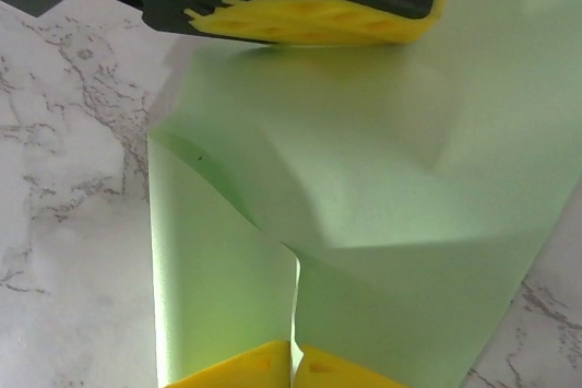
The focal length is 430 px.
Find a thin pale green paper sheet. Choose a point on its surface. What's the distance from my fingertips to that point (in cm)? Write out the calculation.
Where the fingertips would meet: pixel (290, 367), depth ≈ 9.3 cm
Thin pale green paper sheet: pixel (415, 171), depth ≈ 10.7 cm
Ahead = object depth − fingertip depth = 10.7 − 9.3 = 1.4 cm
Right of the fingertips ≈ 3.1 cm
Down from the fingertips ≈ -4.4 cm
Total distance = √(ahead² + right² + down²) = √(1.4² + 3.1² + (-4.4)²) = 5.6 cm
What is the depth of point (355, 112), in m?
0.115
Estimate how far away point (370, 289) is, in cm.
9.9
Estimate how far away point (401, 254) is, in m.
0.101
